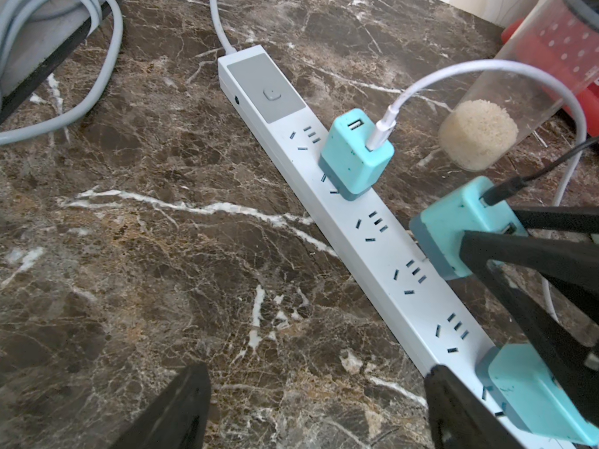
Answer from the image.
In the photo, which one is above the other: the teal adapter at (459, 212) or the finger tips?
The teal adapter at (459, 212).

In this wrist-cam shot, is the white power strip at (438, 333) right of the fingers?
Yes.

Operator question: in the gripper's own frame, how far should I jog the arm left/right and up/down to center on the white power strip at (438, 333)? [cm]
8.1 right; 6.1 down

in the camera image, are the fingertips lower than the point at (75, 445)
No.

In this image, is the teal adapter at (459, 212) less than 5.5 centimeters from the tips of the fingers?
No.

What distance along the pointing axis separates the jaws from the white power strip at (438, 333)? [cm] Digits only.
7.5

